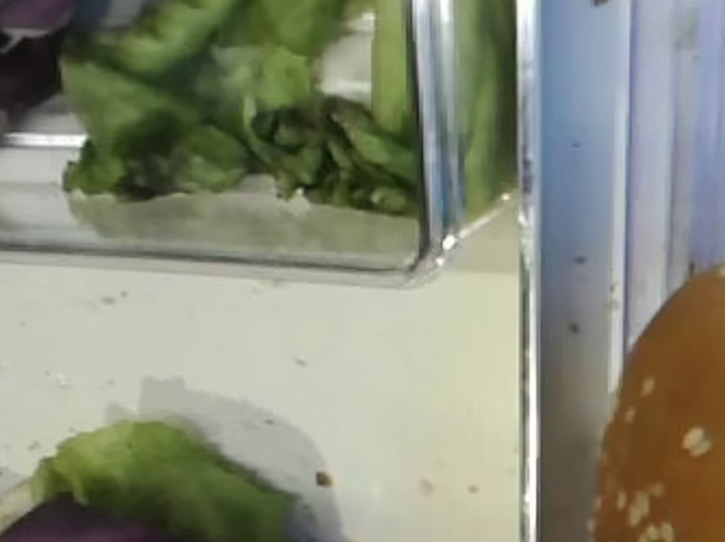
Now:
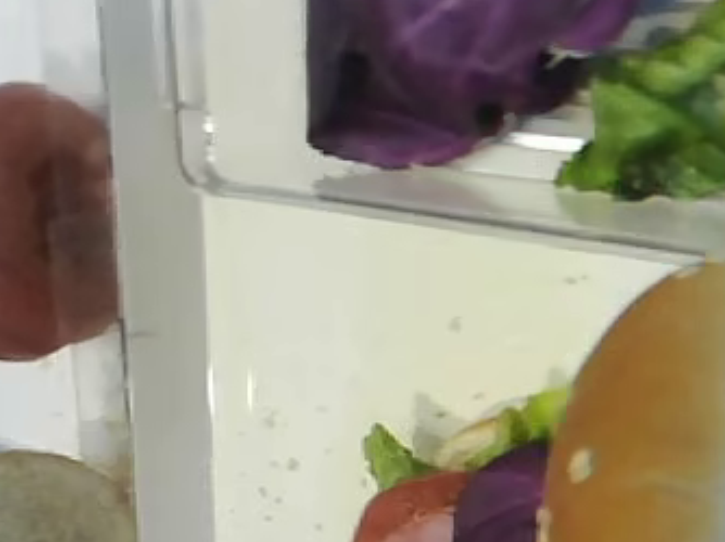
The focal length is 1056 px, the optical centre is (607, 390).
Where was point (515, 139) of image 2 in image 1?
[17, 141]
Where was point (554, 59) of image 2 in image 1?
[10, 42]
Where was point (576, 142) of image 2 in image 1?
[81, 138]
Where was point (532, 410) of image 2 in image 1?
[70, 458]
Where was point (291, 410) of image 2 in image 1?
out of view
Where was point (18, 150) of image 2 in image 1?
out of view
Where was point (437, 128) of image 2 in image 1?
out of view
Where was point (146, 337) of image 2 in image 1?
out of view
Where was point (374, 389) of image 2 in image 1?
out of view
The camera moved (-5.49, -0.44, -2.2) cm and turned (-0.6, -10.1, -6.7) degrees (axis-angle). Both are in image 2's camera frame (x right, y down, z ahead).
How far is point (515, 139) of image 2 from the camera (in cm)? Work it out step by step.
In image 1: (17, 141)
Lens distortion: too large to triangulate
Depth: about 27.0 cm
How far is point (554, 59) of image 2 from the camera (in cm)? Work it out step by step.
In image 1: (10, 42)
Lens distortion: too large to triangulate
Depth: about 23.6 cm
